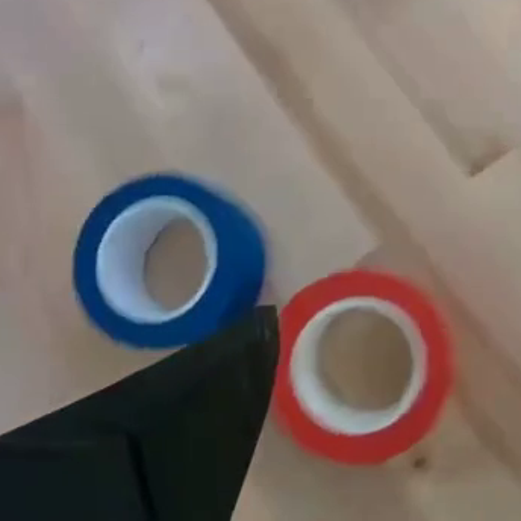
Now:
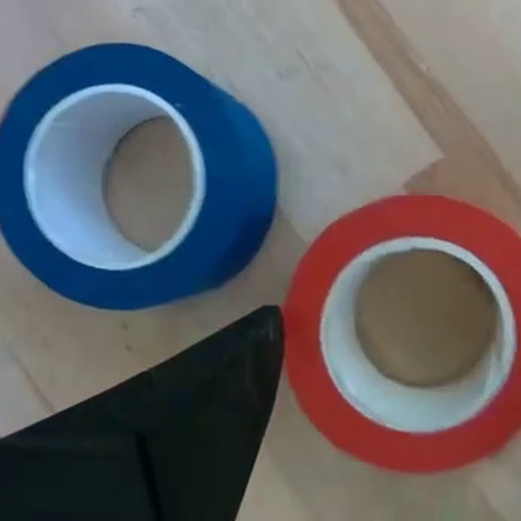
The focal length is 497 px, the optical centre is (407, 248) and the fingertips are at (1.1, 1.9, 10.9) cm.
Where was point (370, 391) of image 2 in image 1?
[325, 409]
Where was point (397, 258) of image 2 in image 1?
[347, 313]
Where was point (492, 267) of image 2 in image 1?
[411, 318]
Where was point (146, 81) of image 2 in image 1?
[179, 195]
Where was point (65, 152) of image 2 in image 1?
[123, 244]
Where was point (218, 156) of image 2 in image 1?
[226, 242]
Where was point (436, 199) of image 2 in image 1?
[375, 272]
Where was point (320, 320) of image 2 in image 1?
[290, 357]
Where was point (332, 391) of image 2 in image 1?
[297, 408]
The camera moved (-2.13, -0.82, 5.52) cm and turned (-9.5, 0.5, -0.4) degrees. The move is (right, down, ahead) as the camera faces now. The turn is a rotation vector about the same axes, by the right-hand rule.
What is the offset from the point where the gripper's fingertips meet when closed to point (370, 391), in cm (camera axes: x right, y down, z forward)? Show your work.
Match in image 1: (325, 409)
Lens distortion: small
With the camera's turn undone = (325, 409) rotated by (9.5, -0.5, 0.4) degrees = (323, 321)
Shift in y = 321 - 391 = -70 px
Pixels from centre = 321 - 248 = 73 px
Depth = (focal length * move down - pixels from centre * move ahead) / shift = (497 * (-0.82) - 73 * 5.52) / (-70) = (-407.54 - 402.96) / (-70) = -810.5 / (-70) = 11.6 cm
Right of the camera = (x - centre x) * depth / focal length = (370 - 407) * 11.6 / 497 = -0.9 cm
Down from the camera = (y - centre y) * depth / focal length = (391 - 248) * 11.6 / 497 = 3.3 cm
From the fingertips = (right, down, depth) - fingertips = (-0.9, 3.3, 11.6) - (1.1, 1.9, 10.9) = (-2.0, 1.4, 0.7) cm
If I closed now, would that point be between the fingertips? maybe
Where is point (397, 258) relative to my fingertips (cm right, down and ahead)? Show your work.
Match in image 1: (347, 313)
Lens distortion: small
With the camera's turn undone = (347, 313) rotated by (9.5, -0.5, 0.4) degrees = (343, 230)
Shift in x = 343 - 397 = -54 px
Pixels from centre = 343 - 407 = -64 px
Depth = (focal length * move right - pixels from centre * move ahead) / shift = (497 * (-2.13) - (-64) * 5.52) / (-54) = (-1058.61 - (-353.28)) / (-54) = -705.33 / (-54) = 13.1 cm
Right of the camera = (x - centre x) * depth / focal length = (397 - 407) * 13.1 / 497 = -0.3 cm
Down from the camera = (y - centre y) * depth / focal length = (258 - 248) * 13.1 / 497 = 0.3 cm
From the fingertips = (right, down, depth) - fingertips = (-0.3, 0.3, 13.1) - (1.1, 1.9, 10.9) = (-1.4, -1.6, 2.2) cm
If I closed now, would that point be between the fingertips? no
